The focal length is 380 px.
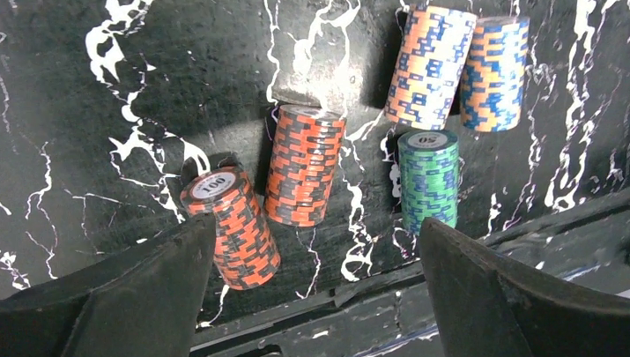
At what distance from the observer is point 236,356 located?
1.044 feet

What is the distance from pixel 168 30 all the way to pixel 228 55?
0.033m

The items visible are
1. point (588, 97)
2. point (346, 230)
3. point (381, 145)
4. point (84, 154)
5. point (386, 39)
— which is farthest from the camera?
point (588, 97)

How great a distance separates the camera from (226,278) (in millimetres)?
236

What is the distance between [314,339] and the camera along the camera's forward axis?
1.103ft

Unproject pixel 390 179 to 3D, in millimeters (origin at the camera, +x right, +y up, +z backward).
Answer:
(57, -1, -285)

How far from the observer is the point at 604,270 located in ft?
1.411

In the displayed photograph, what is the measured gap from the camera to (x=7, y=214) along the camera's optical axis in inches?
8.39

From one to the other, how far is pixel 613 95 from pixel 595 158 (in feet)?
0.194

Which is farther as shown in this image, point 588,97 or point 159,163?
point 588,97

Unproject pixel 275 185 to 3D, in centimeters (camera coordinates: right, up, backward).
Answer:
(-2.3, -0.4, -22.4)

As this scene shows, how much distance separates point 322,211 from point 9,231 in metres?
0.180

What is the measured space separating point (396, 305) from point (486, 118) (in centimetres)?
19.1

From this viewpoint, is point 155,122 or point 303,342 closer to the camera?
point 155,122

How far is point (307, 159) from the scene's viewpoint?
0.213 m

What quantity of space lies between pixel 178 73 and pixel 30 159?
0.300ft

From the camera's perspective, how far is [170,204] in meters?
0.240

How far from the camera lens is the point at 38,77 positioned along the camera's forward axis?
0.627 ft

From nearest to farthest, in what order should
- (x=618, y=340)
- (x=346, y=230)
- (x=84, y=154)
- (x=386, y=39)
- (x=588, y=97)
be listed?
(x=618, y=340) → (x=84, y=154) → (x=386, y=39) → (x=346, y=230) → (x=588, y=97)

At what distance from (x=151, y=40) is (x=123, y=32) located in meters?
0.013

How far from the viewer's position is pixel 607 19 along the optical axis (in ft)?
0.940

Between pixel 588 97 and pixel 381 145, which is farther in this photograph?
pixel 588 97

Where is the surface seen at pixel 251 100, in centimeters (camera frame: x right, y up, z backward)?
(-3.8, 4.6, -22.9)
